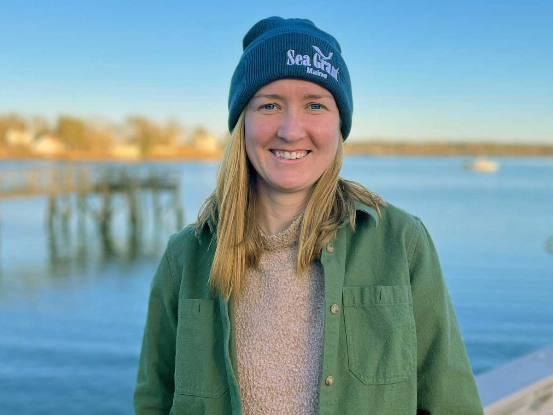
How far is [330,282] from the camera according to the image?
171cm

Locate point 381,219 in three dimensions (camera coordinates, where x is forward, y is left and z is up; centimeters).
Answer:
(178, -30, -3)

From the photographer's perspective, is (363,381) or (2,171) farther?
(2,171)

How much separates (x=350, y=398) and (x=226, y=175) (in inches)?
28.8

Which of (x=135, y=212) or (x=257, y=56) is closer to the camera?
(x=257, y=56)

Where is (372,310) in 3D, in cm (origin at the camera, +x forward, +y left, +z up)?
(170, -26, -28)

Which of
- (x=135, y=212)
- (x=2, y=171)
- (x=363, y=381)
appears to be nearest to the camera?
(x=363, y=381)

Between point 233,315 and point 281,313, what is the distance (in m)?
0.14

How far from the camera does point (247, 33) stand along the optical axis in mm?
1947

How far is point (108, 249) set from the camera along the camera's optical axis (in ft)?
97.2

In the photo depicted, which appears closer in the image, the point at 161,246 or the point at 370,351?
the point at 370,351

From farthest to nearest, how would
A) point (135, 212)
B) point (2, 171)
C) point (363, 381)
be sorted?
point (135, 212)
point (2, 171)
point (363, 381)

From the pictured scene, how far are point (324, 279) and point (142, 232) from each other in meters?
33.6

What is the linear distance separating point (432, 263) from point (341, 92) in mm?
544

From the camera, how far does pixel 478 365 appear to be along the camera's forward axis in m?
12.4

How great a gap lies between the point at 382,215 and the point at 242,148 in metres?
0.45

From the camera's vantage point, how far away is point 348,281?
1.73m

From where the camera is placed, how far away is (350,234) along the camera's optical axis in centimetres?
180

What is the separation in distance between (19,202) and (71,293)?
38077mm

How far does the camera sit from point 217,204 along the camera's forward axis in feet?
6.54

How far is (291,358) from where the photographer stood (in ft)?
5.87

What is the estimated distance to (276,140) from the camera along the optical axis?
1.79m

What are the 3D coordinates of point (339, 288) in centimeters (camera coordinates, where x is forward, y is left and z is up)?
(171, -17, -22)
